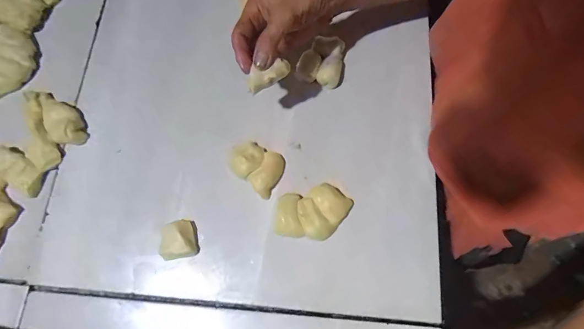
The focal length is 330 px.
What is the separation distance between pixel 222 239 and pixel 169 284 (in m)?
0.08

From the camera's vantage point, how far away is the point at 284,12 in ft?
1.16

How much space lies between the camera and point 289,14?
0.35 metres

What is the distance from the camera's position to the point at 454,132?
0.36 m

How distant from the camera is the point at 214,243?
410 mm

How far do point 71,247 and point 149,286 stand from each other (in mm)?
113

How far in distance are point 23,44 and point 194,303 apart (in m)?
0.45

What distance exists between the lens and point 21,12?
490mm

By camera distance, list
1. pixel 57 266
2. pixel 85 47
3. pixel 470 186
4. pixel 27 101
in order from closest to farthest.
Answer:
pixel 470 186, pixel 57 266, pixel 27 101, pixel 85 47

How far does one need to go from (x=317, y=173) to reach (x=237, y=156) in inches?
4.13

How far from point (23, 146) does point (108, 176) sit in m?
0.12

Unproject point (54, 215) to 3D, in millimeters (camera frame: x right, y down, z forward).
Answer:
(-307, 65, 429)

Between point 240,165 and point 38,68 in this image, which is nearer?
point 240,165

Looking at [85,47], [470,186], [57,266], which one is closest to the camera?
[470,186]

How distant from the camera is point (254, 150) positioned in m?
0.42

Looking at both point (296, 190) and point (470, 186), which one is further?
point (296, 190)

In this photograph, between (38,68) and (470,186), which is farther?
(38,68)

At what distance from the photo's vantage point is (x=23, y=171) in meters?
0.44

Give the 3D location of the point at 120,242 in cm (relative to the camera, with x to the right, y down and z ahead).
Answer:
(-21.4, 9.7, 41.4)

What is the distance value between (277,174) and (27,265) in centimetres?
33.1

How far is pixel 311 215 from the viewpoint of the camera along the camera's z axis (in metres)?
0.39

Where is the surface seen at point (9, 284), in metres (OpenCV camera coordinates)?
(-0.347, 0.146, 0.408)

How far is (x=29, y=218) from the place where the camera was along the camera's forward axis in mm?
430
